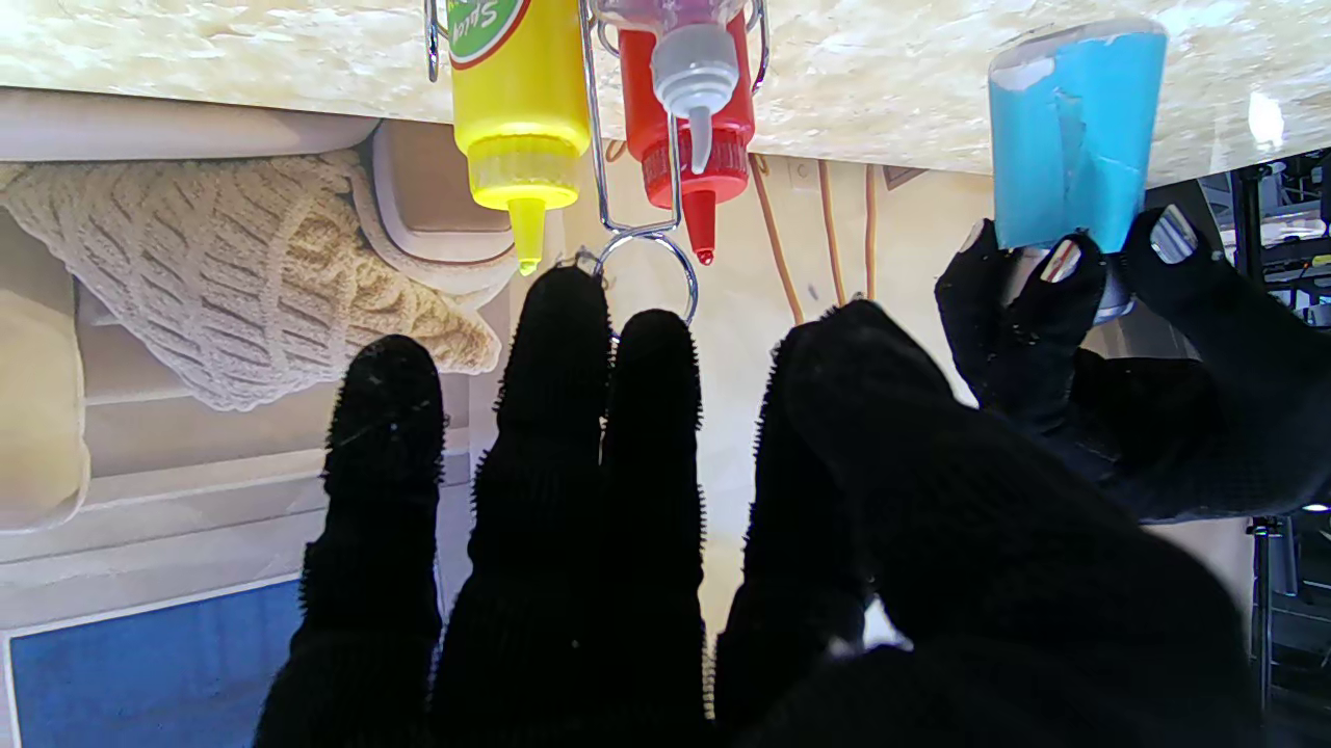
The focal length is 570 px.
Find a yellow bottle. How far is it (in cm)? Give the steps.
Position in the image: (515, 37)
Endpoints: (456, 139), (589, 131)
Size in pixels = sqrt((589 - 456)^2 + (139 - 131)^2) = 133 px
Physical size: about 4.4 cm
Distance from the camera = focal length * physical size / size in pixels = 570 * 4.4 / 133 = 18.9 cm
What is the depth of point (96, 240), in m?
0.325
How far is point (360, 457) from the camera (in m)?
0.091
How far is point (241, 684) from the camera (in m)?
0.330
